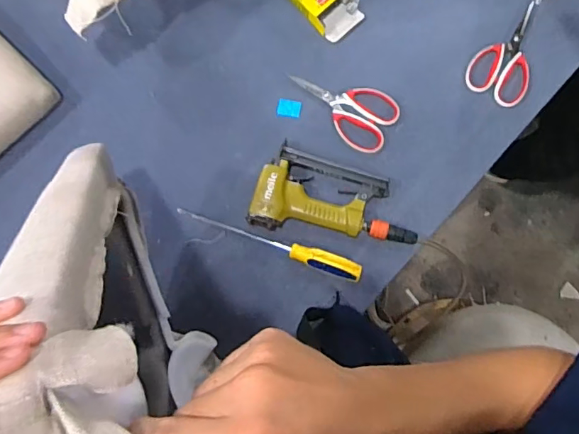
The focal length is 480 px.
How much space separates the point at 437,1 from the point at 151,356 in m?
0.708

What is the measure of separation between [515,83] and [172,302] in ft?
2.137

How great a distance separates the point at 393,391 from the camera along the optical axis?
0.287 m

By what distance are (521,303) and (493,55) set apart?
0.983 metres

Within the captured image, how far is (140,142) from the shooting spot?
79.8cm

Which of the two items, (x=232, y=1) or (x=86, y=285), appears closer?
(x=86, y=285)

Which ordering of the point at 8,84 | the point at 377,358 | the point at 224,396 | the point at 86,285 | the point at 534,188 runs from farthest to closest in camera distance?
the point at 534,188 > the point at 8,84 > the point at 377,358 > the point at 86,285 > the point at 224,396

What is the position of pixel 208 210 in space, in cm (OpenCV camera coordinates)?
(-12.5, -1.1, 77.7)

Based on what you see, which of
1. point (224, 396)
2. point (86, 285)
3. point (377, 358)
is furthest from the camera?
point (377, 358)

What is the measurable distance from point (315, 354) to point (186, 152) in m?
0.559

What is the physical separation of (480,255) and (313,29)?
3.277ft

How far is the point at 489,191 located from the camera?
150.5cm

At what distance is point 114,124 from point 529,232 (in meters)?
1.276

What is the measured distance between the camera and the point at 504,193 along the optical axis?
1.503m

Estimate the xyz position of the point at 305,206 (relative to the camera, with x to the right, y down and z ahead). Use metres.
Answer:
(0.026, -0.017, 0.736)

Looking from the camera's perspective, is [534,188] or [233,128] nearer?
[233,128]

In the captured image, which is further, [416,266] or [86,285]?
[416,266]

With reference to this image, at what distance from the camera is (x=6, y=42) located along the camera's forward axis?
0.773 m

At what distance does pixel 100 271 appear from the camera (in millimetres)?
394

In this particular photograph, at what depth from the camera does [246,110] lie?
78.1 cm

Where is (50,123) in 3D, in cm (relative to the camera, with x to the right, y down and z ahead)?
(-36.9, -14.7, 78.9)

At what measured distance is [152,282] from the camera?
2.143 feet

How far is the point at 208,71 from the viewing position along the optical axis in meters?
0.789
